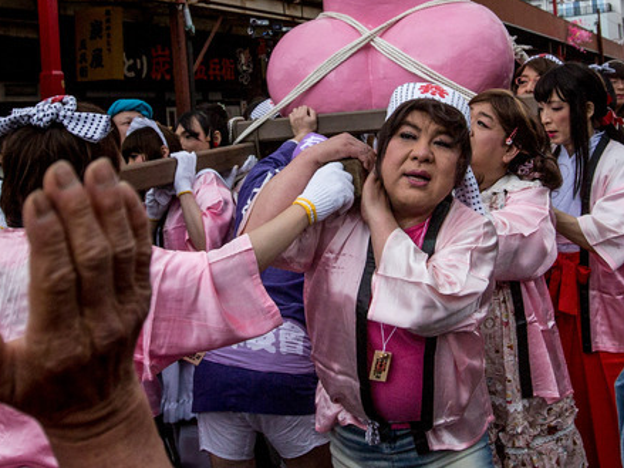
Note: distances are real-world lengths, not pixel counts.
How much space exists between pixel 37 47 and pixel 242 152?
29.6ft

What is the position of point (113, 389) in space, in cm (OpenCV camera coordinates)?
(-23, 18, 106)

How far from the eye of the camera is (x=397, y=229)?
248 cm

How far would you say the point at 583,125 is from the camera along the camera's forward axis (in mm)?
3685

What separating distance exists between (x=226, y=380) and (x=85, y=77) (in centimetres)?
875

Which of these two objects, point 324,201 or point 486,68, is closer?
point 324,201

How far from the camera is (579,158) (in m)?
3.68

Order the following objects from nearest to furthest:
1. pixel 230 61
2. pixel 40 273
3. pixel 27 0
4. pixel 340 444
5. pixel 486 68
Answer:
1. pixel 40 273
2. pixel 340 444
3. pixel 486 68
4. pixel 27 0
5. pixel 230 61

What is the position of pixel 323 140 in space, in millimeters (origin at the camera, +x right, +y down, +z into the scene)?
(49, -341, 2959)

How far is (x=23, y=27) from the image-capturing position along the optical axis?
11.1 m

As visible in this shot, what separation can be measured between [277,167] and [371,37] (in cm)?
74

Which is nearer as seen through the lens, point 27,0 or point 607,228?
point 607,228

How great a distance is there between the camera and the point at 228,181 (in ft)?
16.0

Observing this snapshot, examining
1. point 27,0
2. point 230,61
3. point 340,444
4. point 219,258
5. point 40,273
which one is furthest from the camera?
point 230,61

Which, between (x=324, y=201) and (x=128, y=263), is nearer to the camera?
(x=128, y=263)

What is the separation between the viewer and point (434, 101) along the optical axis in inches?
103

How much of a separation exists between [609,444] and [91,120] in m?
2.43

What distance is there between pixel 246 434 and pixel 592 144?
1.94m

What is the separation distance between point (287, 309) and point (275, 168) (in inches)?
26.0

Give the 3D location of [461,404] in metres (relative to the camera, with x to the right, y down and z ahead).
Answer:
(0.46, 0.51, 2.53)

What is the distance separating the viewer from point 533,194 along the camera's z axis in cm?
297

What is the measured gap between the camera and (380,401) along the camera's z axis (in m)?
2.50

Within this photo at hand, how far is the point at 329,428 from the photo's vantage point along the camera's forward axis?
2.73 meters
